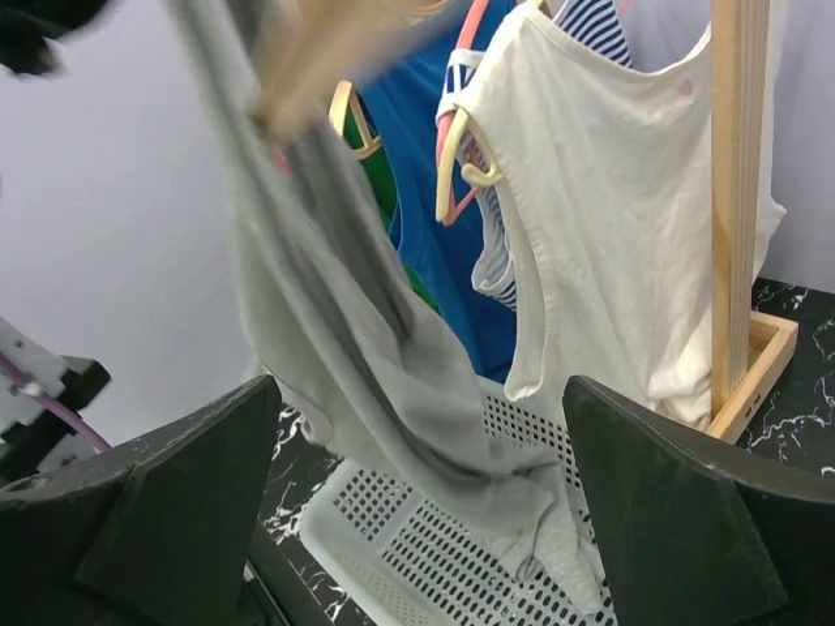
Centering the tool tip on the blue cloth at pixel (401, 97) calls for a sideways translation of 1.6 centimetres to the left.
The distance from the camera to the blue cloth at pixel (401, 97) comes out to 46.0 centimetres.
